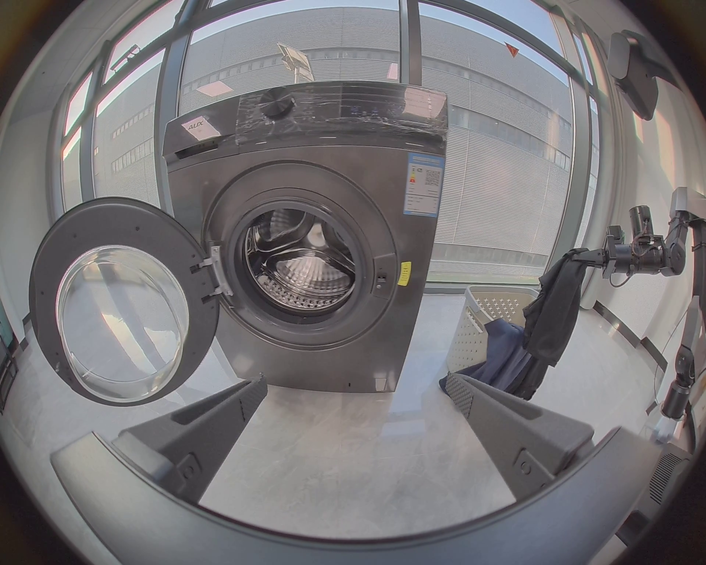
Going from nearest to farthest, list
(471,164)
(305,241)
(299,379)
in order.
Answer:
(299,379) < (305,241) < (471,164)

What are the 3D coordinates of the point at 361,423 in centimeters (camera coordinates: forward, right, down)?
(52.7, 2.8, 45.8)

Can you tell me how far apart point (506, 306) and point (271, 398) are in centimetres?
98.2

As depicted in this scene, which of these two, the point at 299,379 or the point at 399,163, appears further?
the point at 299,379

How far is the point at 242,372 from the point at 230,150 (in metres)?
0.681

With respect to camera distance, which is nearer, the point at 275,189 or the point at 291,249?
the point at 275,189

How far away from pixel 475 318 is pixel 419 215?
40.4 centimetres

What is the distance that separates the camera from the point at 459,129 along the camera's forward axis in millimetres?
829

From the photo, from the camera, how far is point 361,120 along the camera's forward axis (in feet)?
0.818

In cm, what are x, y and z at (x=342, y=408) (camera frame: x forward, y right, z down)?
(57.2, -3.3, 43.2)

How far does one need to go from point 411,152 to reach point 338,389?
69.0 centimetres

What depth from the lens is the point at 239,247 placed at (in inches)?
16.01

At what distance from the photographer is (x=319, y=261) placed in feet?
2.319

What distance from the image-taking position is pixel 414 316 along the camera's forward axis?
1.453 ft

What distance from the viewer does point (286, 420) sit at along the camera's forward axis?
0.516m

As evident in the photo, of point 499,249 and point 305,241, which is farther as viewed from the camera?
point 499,249

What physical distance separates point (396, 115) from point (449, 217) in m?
1.022

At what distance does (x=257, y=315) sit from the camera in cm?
46.5

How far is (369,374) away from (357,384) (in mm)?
73

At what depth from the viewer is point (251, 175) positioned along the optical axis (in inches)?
12.06

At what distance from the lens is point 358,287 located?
412 mm

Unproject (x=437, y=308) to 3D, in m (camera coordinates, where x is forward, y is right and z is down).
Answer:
(1.104, 0.517, 0.165)

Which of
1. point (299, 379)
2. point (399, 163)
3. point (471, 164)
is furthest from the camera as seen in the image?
point (471, 164)
